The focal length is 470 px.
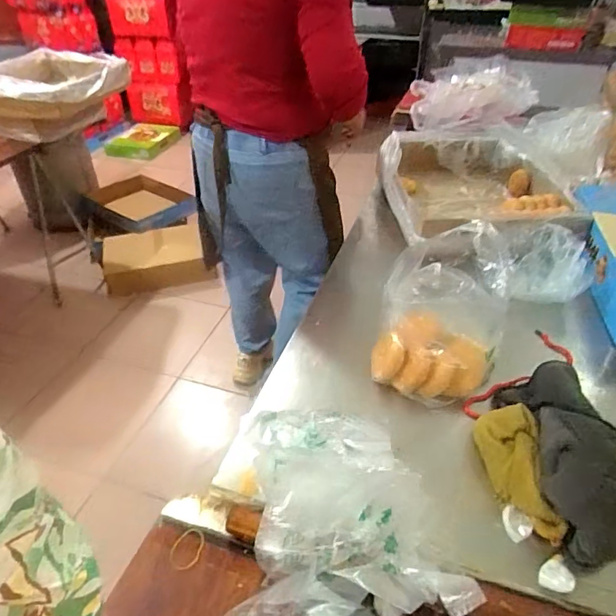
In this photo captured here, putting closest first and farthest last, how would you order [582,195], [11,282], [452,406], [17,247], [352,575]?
1. [352,575]
2. [452,406]
3. [582,195]
4. [11,282]
5. [17,247]

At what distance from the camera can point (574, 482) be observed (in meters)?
0.472

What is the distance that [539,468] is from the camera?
1.622 feet

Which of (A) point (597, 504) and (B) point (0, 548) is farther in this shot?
(A) point (597, 504)

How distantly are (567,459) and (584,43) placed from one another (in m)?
2.135

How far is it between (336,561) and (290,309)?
87.6 cm

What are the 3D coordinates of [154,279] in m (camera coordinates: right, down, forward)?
(-0.646, -0.121, 1.975)

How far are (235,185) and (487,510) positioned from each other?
0.792m

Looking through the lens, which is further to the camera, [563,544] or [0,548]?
[563,544]

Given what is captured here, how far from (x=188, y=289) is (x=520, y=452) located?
63.80 inches

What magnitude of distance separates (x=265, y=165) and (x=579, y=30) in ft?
5.414

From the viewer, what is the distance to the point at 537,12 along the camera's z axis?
75.19 inches

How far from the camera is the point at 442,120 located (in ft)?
4.525

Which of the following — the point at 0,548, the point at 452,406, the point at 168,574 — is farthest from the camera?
the point at 452,406

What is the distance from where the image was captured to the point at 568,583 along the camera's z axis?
443 millimetres

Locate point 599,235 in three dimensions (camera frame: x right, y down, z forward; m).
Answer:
(0.515, -0.128, 0.830)

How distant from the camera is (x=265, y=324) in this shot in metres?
1.455

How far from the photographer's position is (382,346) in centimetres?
63.7

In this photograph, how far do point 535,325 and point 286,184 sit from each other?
22.28 inches

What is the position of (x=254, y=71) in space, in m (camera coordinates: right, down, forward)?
(-0.104, -0.460, 0.912)

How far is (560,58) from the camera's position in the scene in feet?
6.656

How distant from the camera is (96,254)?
203.8cm

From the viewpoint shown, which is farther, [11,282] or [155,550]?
[11,282]
